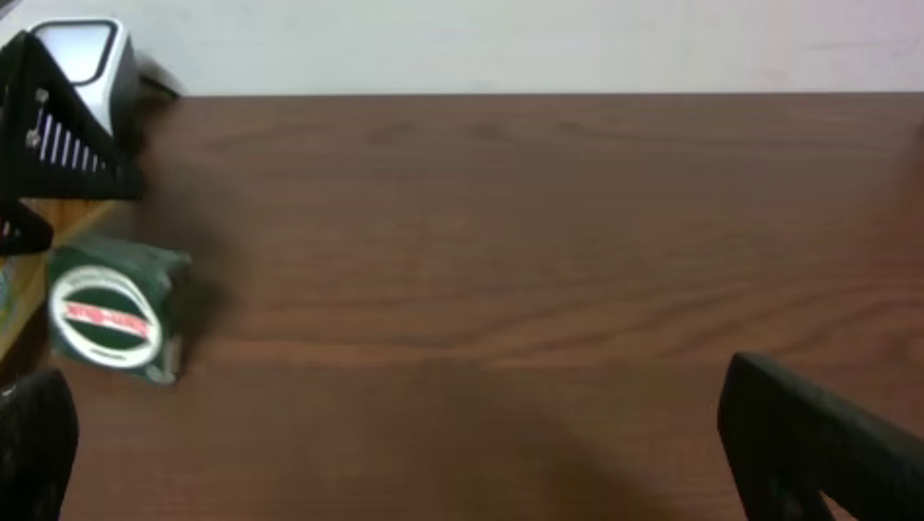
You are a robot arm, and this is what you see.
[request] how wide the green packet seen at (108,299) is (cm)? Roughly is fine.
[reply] The green packet seen at (108,299): about 6 cm.
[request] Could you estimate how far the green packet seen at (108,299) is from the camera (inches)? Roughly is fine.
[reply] About 11 in.
